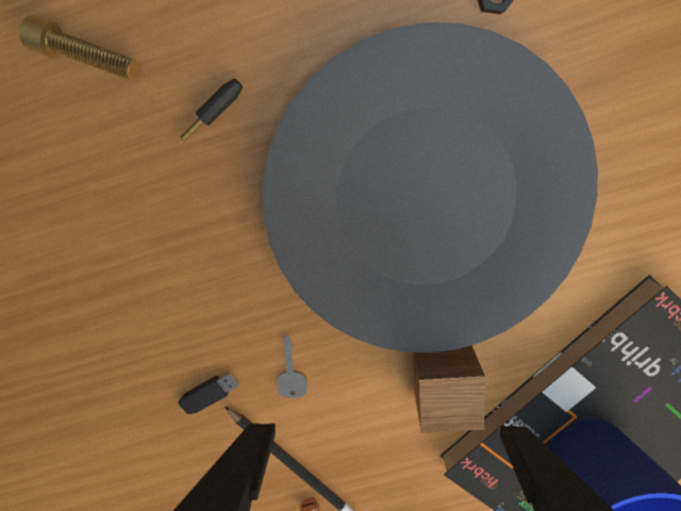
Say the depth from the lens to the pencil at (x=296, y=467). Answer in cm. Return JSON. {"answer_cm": 35.9}
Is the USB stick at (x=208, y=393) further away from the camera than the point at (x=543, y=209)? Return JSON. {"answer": true}
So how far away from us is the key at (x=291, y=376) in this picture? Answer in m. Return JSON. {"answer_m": 0.336}
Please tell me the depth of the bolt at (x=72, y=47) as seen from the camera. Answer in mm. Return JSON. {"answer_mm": 256}
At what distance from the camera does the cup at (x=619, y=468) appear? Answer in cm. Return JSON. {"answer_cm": 26.6}
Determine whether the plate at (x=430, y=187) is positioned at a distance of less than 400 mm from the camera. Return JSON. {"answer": true}
